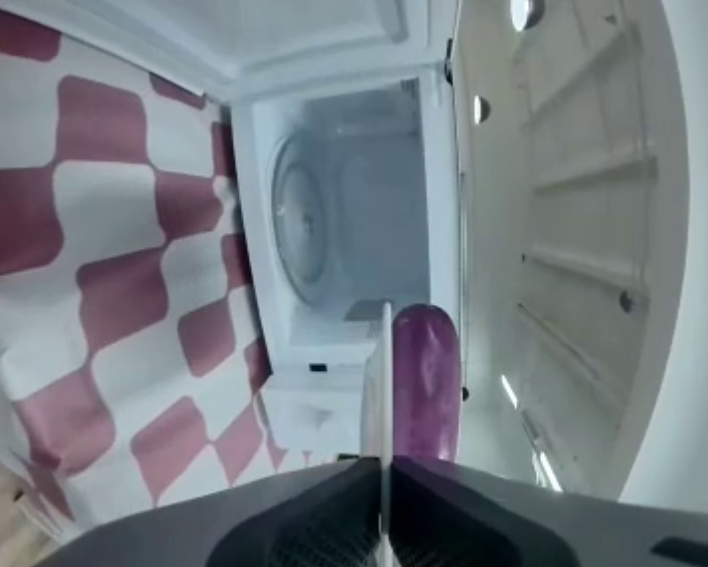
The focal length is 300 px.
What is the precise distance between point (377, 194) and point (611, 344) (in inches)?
165.96

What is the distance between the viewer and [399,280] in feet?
1.89

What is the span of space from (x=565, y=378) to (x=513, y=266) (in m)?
2.54

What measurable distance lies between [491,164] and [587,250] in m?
2.58

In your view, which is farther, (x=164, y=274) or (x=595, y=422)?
(x=595, y=422)

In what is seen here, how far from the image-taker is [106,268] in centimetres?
19.1

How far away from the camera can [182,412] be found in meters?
0.25

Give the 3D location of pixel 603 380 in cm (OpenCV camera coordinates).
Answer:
(331.7, 124.8, 312.8)

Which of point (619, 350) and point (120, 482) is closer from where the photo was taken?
point (120, 482)

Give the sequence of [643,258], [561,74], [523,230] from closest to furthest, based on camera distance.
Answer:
1. [643,258]
2. [561,74]
3. [523,230]

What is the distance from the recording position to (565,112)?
4.12 m

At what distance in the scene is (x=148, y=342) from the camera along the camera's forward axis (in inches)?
8.81

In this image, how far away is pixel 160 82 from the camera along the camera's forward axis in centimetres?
23.8

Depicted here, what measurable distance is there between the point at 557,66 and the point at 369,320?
20.180ft

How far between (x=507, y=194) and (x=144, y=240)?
6.46 metres

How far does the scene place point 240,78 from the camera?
0.27 metres

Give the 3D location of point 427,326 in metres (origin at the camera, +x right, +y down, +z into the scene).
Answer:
(0.038, 0.022, 0.149)

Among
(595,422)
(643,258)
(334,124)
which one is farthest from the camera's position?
(595,422)

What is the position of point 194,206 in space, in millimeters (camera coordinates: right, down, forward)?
(-164, -81, 294)

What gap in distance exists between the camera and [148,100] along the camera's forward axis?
22.7 centimetres

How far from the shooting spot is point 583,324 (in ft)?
12.45

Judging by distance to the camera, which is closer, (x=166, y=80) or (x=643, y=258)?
(x=166, y=80)

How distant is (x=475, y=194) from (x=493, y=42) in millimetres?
3061
